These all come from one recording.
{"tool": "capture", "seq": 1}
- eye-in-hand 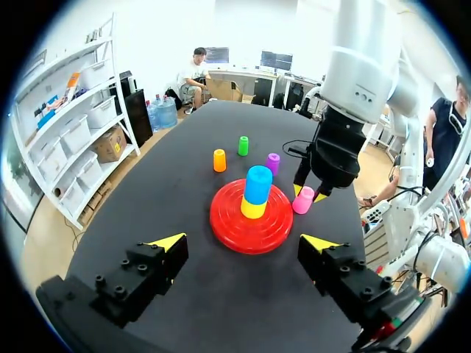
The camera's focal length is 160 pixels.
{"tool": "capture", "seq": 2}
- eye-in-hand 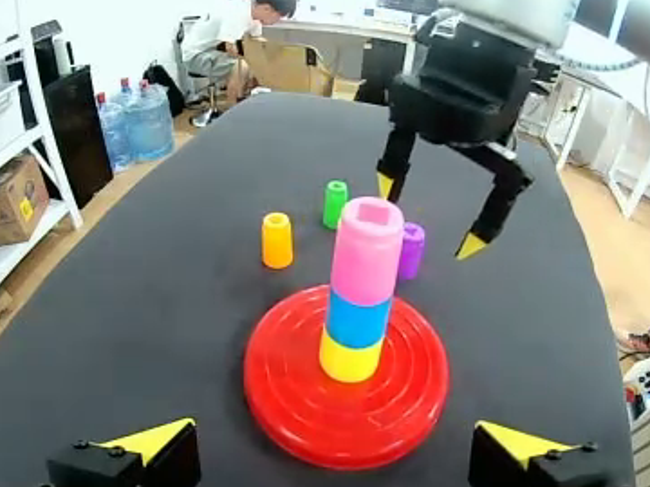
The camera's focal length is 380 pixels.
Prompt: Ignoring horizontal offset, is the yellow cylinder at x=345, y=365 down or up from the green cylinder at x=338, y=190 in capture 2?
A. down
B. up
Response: A

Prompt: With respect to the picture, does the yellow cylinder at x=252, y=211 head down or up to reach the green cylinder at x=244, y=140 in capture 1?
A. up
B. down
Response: A

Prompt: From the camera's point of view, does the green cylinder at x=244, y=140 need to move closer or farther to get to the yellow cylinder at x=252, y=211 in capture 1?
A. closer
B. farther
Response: A

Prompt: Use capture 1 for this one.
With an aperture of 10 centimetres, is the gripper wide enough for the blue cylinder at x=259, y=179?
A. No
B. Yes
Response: B

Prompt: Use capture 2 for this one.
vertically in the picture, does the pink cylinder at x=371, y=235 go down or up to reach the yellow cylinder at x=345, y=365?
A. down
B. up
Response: A

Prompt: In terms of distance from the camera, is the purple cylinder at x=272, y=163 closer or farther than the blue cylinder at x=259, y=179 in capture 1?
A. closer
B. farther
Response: B

